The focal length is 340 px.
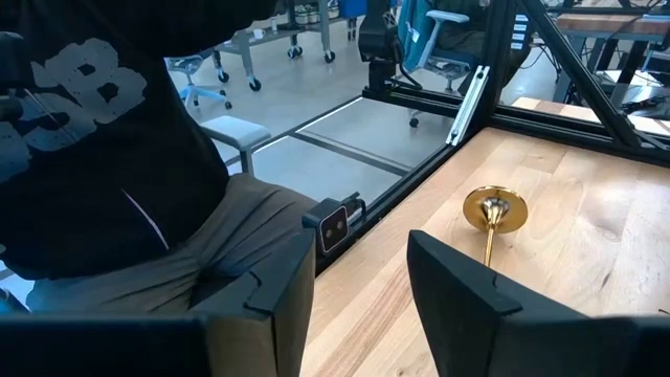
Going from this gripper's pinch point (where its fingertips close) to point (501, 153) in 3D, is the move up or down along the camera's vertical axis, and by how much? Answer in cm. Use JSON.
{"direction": "up", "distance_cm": 7.2}

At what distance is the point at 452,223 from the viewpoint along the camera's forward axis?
41.8 cm

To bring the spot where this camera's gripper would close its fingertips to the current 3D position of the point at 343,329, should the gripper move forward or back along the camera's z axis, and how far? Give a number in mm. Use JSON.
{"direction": "forward", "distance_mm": 199}

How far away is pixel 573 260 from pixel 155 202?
58.7 centimetres

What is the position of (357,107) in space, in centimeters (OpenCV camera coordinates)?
(20.5, -66.8, 286.8)

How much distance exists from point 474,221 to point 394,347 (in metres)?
0.18

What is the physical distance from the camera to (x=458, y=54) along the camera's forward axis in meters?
2.16

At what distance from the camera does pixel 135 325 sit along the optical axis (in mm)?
34

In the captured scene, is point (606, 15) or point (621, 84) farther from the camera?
point (621, 84)

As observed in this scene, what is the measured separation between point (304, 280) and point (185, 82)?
3.47 metres

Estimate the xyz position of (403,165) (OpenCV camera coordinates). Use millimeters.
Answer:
(423, -124, 2047)

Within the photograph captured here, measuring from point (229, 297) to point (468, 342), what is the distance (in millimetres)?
49

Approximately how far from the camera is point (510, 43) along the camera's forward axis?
553mm

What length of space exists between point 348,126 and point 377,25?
1.87 m

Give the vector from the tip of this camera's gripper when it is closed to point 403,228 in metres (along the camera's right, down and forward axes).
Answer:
(0.076, 0.033, 0.308)

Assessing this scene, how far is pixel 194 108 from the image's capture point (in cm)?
305.6

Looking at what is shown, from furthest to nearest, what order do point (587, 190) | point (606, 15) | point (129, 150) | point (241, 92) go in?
1. point (241, 92)
2. point (606, 15)
3. point (129, 150)
4. point (587, 190)

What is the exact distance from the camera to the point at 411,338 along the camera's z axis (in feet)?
0.97

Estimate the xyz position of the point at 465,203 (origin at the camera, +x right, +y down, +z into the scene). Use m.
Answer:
(0.150, 0.019, 0.385)

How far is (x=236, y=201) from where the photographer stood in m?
0.71

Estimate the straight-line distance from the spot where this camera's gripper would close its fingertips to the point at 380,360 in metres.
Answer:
0.22

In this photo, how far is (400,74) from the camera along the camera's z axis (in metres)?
0.78

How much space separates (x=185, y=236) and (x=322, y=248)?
1.238 feet

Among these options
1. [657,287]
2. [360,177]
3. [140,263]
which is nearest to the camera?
[657,287]

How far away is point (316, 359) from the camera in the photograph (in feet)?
0.94

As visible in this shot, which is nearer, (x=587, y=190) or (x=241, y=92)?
(x=587, y=190)

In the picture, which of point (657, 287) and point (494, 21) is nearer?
point (657, 287)
